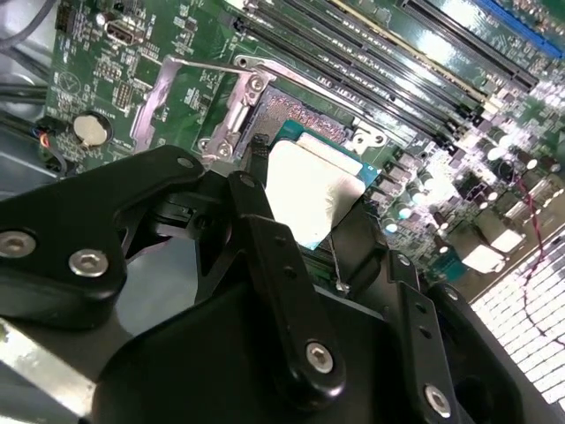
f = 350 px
Q1. Estimate the camera's range to the spot at (88, 215).
[A] 5.0 inches
[B] 2.8 inches
A1. B

Q2. Estimate the camera's range to the spot at (481, 378).
[A] 24.2 inches
[B] 3.5 inches
[C] 6.7 inches
[D] 12.7 inches
A2. B

Q3. Estimate the camera's range to the spot at (461, 177).
[A] 9.1 inches
[B] 5.2 inches
[C] 15.9 inches
[D] 3.0 inches
A3. A

